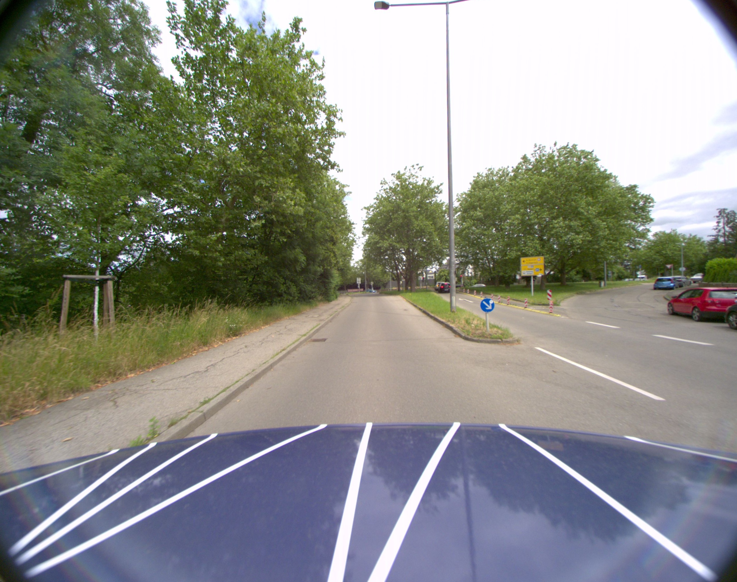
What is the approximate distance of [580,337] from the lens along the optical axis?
27.7ft

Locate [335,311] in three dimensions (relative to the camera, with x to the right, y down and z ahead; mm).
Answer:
(-2073, 1093, 15703)

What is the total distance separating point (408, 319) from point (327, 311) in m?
5.77

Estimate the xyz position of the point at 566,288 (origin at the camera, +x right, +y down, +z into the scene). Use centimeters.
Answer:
(2913, -86, 3832)

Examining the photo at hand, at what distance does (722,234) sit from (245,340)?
46.9 m

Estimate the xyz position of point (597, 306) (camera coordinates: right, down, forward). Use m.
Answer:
(16.71, 0.90, 18.98)

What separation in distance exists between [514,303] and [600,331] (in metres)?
13.4

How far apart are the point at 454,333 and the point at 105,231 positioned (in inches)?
369

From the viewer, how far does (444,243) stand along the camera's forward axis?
1650 inches

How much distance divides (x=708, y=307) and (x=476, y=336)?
37.9ft

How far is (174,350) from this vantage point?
5.38m

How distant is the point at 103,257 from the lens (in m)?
6.05

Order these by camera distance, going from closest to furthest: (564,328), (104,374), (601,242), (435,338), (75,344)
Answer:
1. (104,374)
2. (75,344)
3. (435,338)
4. (564,328)
5. (601,242)

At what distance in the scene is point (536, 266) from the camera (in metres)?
26.2

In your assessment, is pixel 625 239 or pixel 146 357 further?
pixel 625 239

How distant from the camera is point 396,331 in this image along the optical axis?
9465mm

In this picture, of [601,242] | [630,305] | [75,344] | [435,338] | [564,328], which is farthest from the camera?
[601,242]

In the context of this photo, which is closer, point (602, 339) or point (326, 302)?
point (602, 339)

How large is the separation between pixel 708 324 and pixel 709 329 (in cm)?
201

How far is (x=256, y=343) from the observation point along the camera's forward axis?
7285 mm

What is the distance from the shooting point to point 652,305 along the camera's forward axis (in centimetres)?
1850

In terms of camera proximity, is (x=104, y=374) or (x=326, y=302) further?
(x=326, y=302)

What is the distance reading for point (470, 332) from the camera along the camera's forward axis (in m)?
7.65
